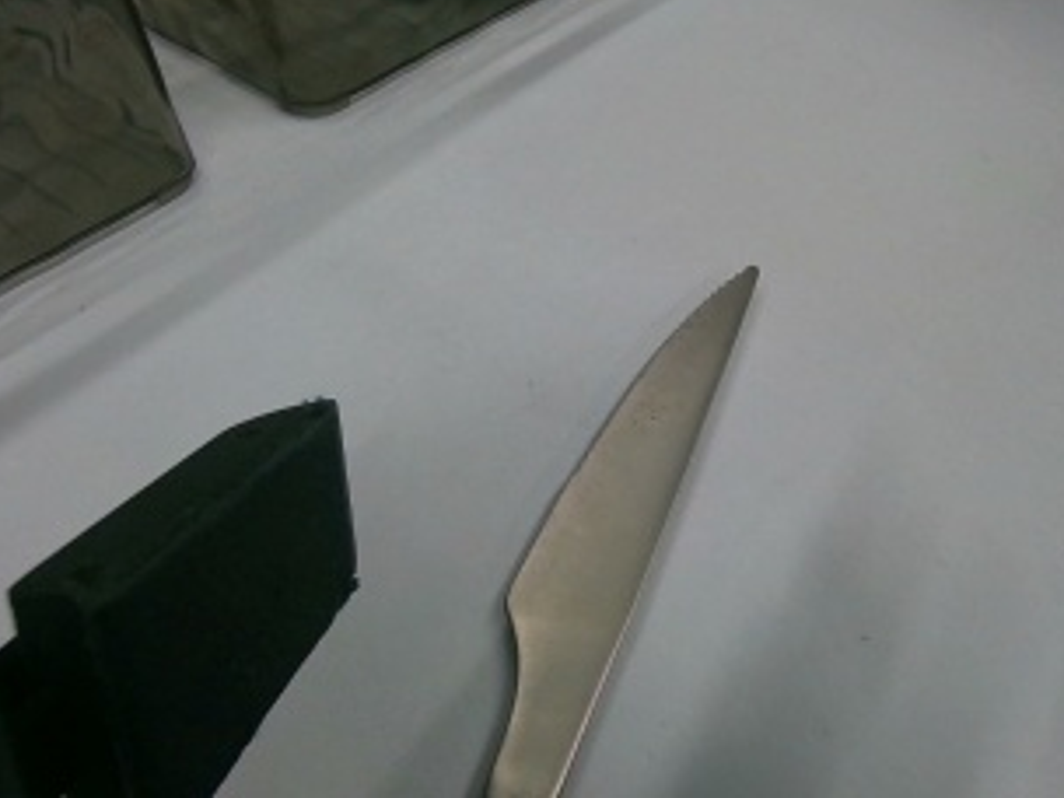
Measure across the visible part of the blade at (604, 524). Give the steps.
Physical span ≈ 2.0 cm
Opposite edges: (549, 504), (654, 543)
Span in the image = √((654 - 549)² + (543 - 504)²) = 112 px
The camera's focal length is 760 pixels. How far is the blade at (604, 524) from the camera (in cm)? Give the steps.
Distance from the camera = focal length × physical span / span in the image = 760 × 2.0 / 112 = 13.6 cm
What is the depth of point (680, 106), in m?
0.228
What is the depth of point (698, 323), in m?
0.171
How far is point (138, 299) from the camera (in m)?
0.157
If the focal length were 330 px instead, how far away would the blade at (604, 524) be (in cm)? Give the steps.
Distance from the camera = focal length × physical span / span in the image = 330 × 2.0 / 112 = 5.9 cm
